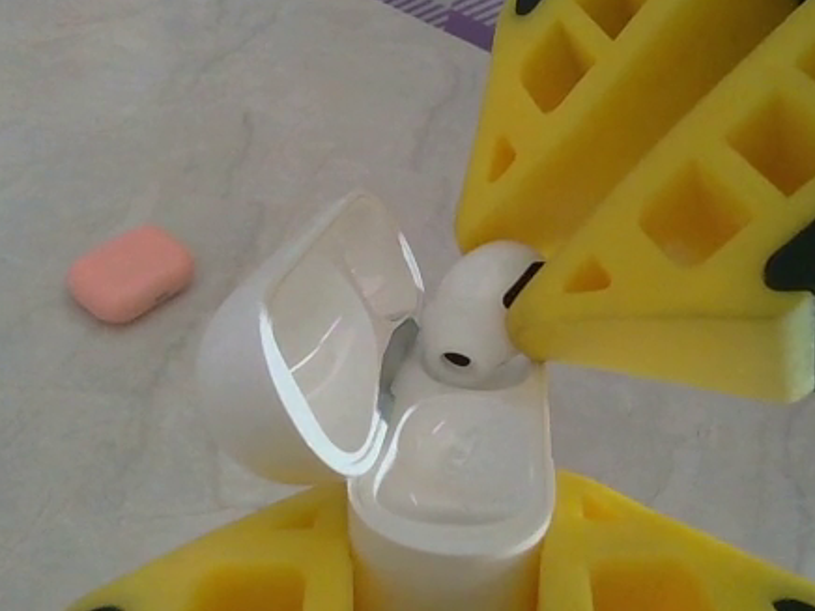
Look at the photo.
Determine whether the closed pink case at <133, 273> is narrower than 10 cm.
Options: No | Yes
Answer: Yes
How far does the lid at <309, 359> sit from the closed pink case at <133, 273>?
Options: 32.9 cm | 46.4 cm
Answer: 32.9 cm
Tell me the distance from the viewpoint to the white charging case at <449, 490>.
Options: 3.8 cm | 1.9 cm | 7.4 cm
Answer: 7.4 cm
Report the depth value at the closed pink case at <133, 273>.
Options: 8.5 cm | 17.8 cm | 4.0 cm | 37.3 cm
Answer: 37.3 cm
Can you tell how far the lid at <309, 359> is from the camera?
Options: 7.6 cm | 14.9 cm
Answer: 7.6 cm
